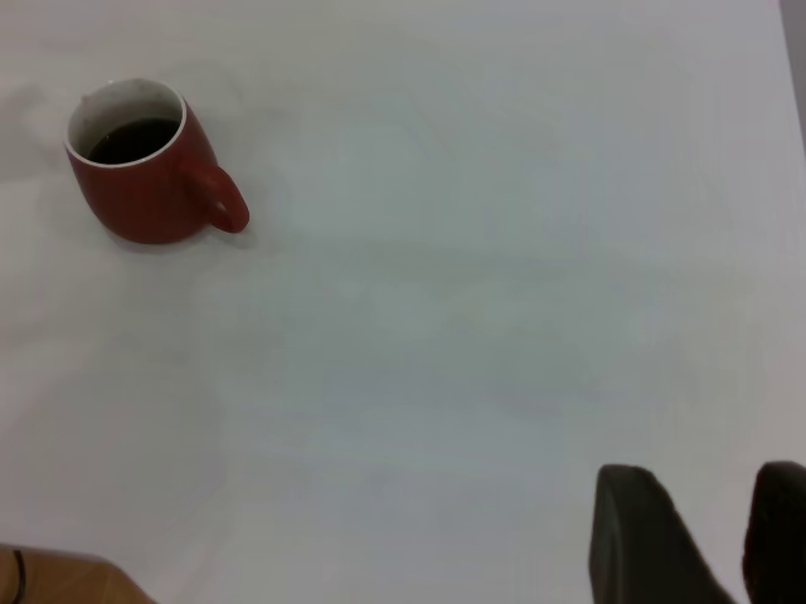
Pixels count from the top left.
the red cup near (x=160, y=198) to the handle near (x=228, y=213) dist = 47 mm
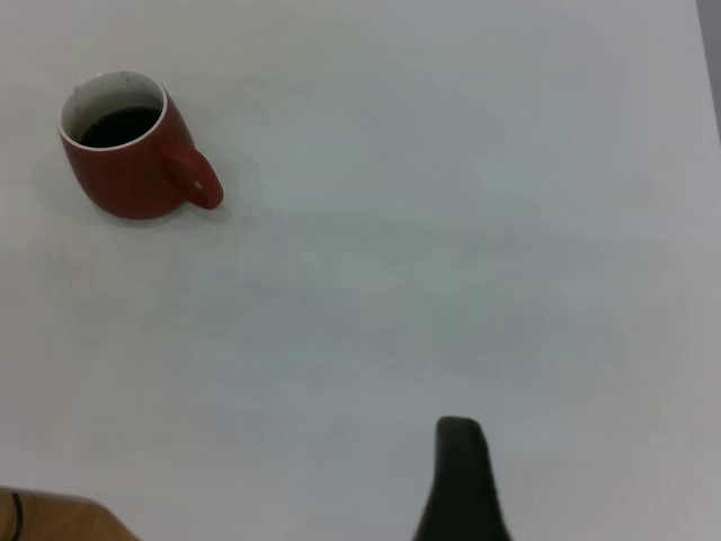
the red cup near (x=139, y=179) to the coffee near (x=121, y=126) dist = 61 mm
